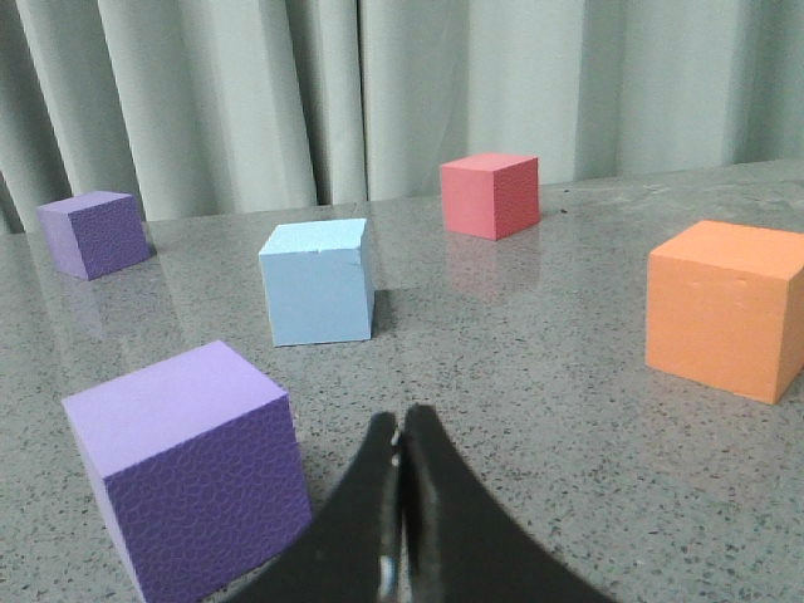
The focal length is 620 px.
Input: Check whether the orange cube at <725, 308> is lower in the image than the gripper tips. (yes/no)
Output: No.
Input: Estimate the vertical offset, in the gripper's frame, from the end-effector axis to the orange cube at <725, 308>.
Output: 3.5 cm down.
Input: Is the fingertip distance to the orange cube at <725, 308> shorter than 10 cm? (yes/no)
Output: No.
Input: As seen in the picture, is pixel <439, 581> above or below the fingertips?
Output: Below.
